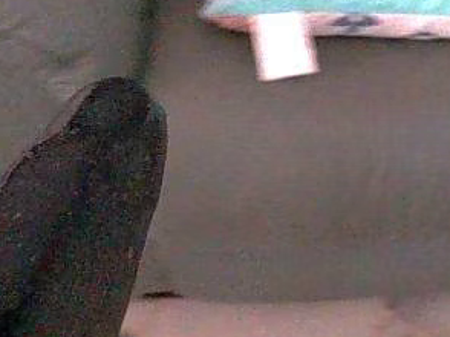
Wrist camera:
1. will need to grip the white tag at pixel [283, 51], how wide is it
around 54 millimeters
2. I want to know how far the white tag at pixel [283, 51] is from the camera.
around 555 millimeters
